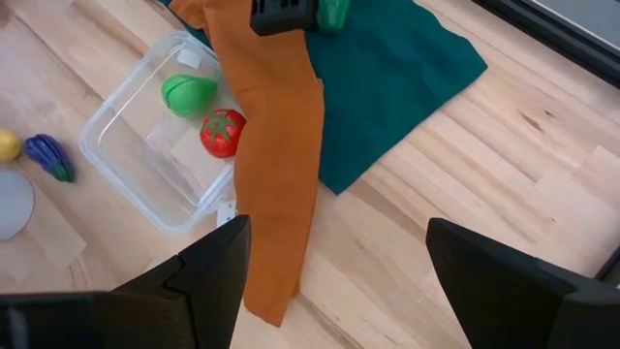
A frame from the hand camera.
> the spot at (443, 149) or the spot at (35, 111) nearer to camera
The spot at (443, 149), I think.
> the spot at (93, 259) or the spot at (242, 93) nearer to camera
The spot at (242, 93), I think.
> Roughly how far is the spot at (556, 117) from the spot at (35, 111) in the actual scene (millimetres)?
Close to 656 millimetres.
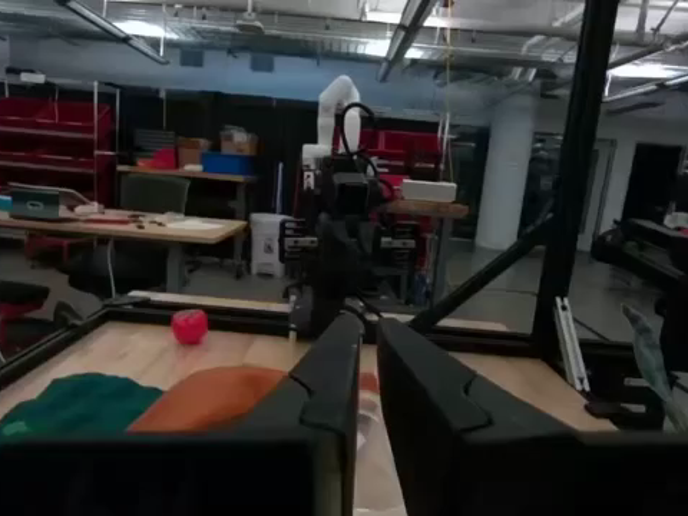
> the spot at (592, 102) or the spot at (552, 26) nearer to camera
The spot at (592, 102), I think.
> Roughly how far is the spot at (476, 144) from the spot at (118, 138) in the actual scene (millimetres)?
Close to 3726 millimetres.
